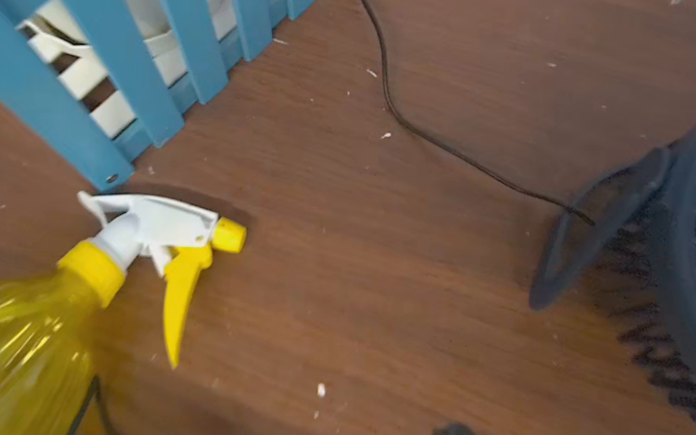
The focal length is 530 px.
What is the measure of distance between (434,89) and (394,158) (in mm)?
48

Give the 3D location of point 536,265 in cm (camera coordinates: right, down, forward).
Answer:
(9.3, 2.1, 29.9)

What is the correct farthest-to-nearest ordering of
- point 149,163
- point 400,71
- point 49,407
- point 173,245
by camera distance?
point 400,71 > point 149,163 > point 173,245 > point 49,407

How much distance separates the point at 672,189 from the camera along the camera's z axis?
211 mm

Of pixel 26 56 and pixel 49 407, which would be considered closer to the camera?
pixel 26 56

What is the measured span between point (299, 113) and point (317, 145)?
0.071ft

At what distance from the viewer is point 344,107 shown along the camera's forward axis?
0.311m

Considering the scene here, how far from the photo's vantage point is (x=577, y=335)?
11.49 inches

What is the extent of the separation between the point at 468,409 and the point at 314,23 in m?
0.217

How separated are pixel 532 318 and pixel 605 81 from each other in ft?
0.449

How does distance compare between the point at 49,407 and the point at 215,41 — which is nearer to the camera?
the point at 49,407

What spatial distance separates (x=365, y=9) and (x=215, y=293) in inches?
7.17

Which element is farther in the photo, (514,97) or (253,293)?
(514,97)

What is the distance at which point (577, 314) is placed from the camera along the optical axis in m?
0.294

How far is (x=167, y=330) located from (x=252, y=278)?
52 mm

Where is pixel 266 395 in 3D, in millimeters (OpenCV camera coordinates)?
(-43, 82, 271)

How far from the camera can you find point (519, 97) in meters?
0.322

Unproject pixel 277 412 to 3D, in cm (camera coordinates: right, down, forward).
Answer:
(-3.7, 8.9, 26.9)

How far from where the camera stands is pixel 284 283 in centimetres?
28.4

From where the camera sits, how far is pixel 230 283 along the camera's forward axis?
0.281m

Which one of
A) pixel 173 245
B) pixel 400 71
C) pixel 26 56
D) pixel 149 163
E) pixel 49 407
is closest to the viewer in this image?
pixel 26 56

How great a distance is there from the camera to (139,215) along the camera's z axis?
26.4 centimetres

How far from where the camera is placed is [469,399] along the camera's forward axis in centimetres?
28.0
